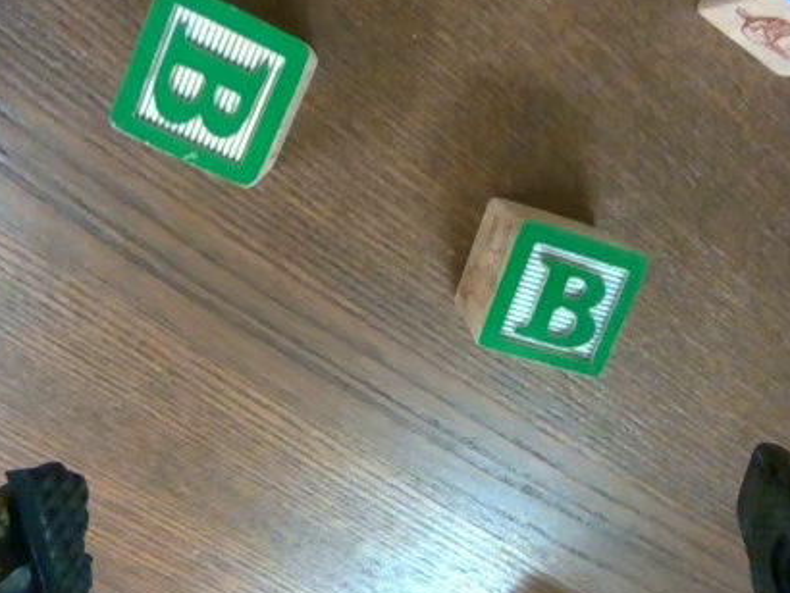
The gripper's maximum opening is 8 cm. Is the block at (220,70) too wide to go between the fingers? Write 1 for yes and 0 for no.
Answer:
0
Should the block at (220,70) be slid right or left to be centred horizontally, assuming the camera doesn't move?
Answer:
right
